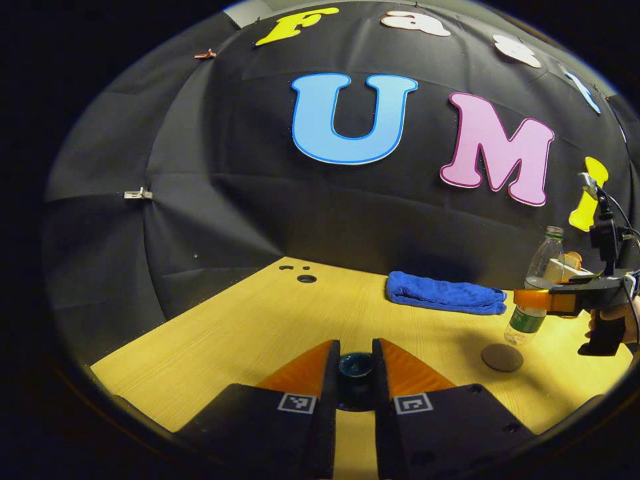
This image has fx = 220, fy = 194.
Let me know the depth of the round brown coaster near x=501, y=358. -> 21.7 centimetres
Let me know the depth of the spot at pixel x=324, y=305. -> 45.0 centimetres
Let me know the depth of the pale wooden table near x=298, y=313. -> 41.2 centimetres
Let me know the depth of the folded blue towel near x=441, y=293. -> 48.3 centimetres
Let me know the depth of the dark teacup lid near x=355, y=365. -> 10.9 centimetres
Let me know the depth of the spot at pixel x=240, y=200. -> 65.9 centimetres
